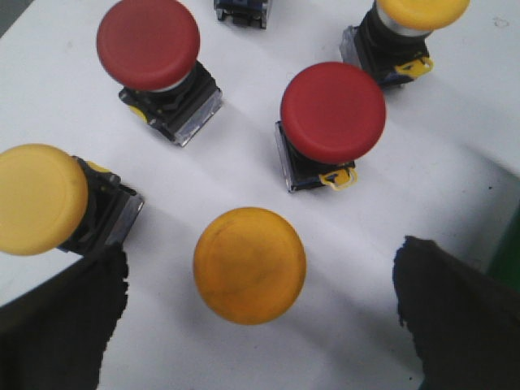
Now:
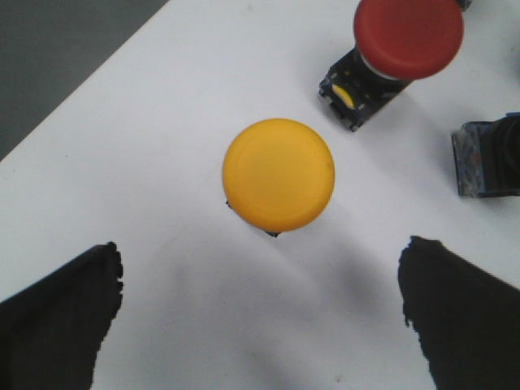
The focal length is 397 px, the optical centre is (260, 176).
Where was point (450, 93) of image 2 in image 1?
[269, 95]
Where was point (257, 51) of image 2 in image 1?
[81, 83]
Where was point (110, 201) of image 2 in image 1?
out of view
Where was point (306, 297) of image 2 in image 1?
[149, 315]
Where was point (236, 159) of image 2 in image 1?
out of view
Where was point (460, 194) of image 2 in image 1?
[287, 189]
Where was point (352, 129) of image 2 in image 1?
[175, 143]
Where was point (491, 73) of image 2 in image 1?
hidden
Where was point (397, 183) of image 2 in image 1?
[228, 187]
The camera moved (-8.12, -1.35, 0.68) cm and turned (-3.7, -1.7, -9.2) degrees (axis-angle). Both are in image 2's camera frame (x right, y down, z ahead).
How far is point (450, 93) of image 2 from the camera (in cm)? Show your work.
Same point in image 1: (269, 95)
Lens distortion: small
Corrected for the turn = (269, 95) rotated by (3.7, 1.7, 9.2) degrees = (296, 71)
Shift in x = 296 - 450 = -154 px
Pixels from centre = 296 - 260 = 36 px
Depth = (focal length * move right - pixels from centre * move ahead) / shift = (397 * (-8.12) - 36 * 0.68) / (-154) = (-3223.64 - 24.48) / (-154) = -3248.12 / (-154) = 21.1 cm
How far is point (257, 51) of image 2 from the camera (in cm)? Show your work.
Same point in image 1: (81, 83)
Lens distortion: small
Corrected for the turn = (81, 83) rotated by (3.7, 1.7, 9.2) degrees = (111, 30)
Shift in x = 111 - 257 = -146 px
Pixels from centre = 111 - 260 = -149 px
Depth = (focal length * move right - pixels from centre * move ahead) / shift = (397 * (-8.12) - (-149) * 0.68) / (-146) = (-3223.64 - (-101.32)) / (-146) = -3122.32 / (-146) = 21.4 cm
